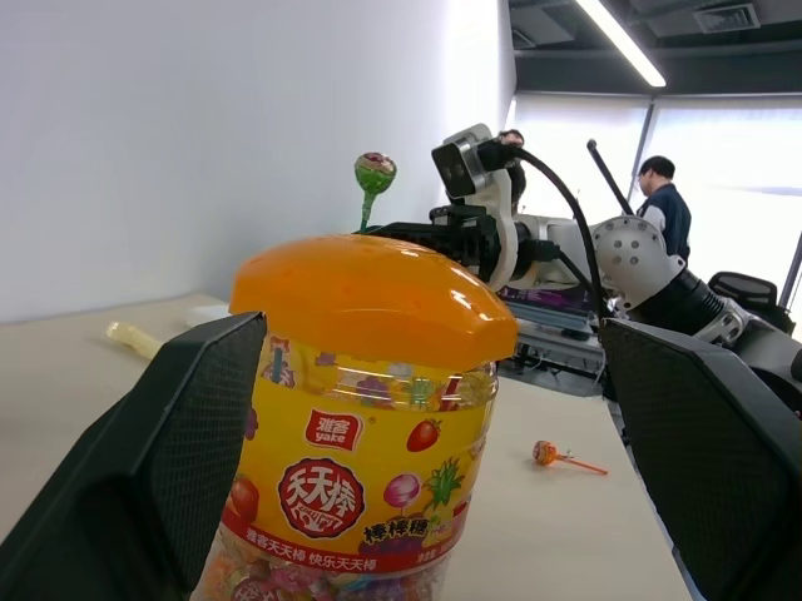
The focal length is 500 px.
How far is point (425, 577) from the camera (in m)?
0.186
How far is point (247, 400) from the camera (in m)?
0.092
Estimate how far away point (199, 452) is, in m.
0.069
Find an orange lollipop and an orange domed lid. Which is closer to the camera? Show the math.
Orange lollipop: at (544, 451), depth ≈ 48.7 cm
Orange domed lid: at (364, 297), depth ≈ 15.8 cm
Comparison: 15.8 < 48.7
Closer to the camera: orange domed lid
